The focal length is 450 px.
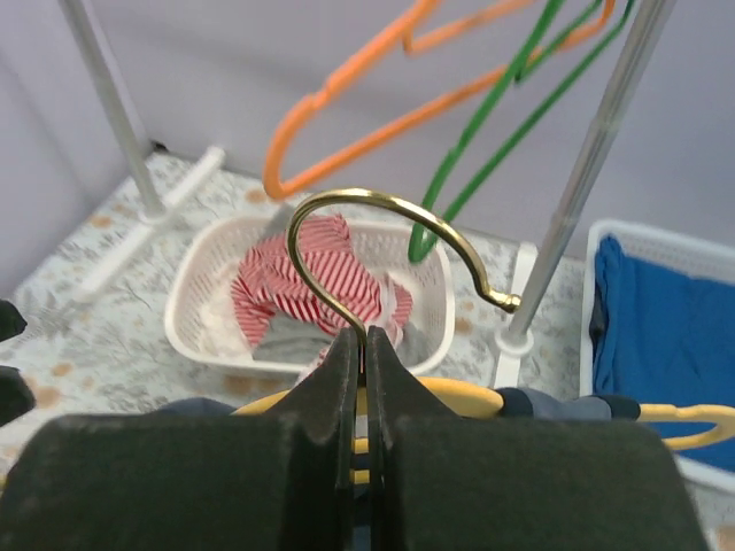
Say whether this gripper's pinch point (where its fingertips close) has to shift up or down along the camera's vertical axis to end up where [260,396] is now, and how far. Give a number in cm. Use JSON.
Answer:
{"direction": "down", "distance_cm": 13.0}

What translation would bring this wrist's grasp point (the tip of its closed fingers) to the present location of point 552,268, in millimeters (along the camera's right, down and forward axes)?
(203, -33, 342)

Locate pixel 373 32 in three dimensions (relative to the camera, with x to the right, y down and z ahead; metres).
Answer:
(0.008, -0.333, 0.601)

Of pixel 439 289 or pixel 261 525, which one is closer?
pixel 261 525

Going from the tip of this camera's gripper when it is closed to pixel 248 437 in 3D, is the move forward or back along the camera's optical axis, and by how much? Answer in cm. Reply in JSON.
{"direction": "back", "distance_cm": 11.6}

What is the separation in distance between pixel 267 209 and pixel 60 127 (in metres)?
0.337

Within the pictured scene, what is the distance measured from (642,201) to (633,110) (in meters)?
0.148

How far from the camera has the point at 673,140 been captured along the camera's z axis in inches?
22.86

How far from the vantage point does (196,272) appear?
61.1cm

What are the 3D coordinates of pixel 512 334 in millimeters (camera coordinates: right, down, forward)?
(194, 72, 603)

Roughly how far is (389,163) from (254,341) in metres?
0.368

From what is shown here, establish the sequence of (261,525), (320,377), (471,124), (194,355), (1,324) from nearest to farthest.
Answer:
(261,525) < (320,377) < (1,324) < (471,124) < (194,355)

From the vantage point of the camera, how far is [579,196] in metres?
0.413

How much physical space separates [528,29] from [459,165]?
0.216 meters

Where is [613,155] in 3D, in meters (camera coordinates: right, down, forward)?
(0.341, -0.173, 0.620)

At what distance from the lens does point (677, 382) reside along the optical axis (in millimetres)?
534

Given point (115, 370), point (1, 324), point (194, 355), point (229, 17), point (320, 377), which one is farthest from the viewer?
point (229, 17)

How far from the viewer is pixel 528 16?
53.0 centimetres

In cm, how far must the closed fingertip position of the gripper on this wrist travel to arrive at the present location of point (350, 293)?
38.5

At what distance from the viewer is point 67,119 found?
2.305 feet

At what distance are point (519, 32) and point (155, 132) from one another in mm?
679

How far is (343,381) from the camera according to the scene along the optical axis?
96 millimetres

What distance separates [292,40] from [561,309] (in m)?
0.563

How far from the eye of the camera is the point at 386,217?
79.2 cm

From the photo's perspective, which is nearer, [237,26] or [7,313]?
[7,313]

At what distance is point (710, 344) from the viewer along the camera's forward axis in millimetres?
564
